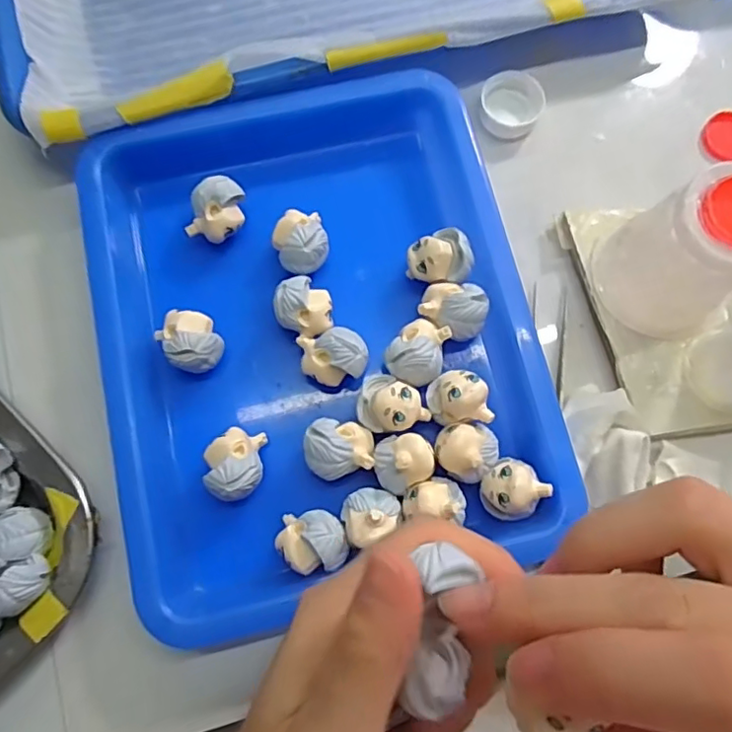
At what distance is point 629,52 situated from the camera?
0.996 ft

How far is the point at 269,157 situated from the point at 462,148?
3.59 inches

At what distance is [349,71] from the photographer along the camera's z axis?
0.863 feet

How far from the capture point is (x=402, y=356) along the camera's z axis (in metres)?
0.24

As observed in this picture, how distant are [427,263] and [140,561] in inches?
6.45

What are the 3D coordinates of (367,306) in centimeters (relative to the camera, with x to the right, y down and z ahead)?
(0.1, -2.7, 26.4)

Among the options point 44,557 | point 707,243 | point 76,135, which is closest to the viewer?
point 707,243

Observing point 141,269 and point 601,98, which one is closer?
point 141,269

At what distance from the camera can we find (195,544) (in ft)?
0.77

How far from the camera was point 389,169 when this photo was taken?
0.28m

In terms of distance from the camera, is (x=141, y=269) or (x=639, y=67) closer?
(x=141, y=269)

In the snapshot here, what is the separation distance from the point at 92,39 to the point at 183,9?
49 millimetres

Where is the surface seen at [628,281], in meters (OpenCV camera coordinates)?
(0.116, -0.037, 0.255)

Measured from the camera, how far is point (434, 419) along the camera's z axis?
24.1 centimetres

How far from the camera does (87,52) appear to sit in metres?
0.29

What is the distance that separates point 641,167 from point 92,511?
0.978 feet

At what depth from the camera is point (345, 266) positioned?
26.8 centimetres

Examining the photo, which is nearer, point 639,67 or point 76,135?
point 76,135

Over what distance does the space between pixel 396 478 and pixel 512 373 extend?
0.07 m

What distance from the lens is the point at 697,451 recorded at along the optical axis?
0.25 metres

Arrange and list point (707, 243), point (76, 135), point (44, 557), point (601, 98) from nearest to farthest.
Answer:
point (707, 243)
point (44, 557)
point (76, 135)
point (601, 98)

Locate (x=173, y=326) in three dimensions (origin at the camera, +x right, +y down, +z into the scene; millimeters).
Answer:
(-80, -17, 240)

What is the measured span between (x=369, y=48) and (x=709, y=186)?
155mm
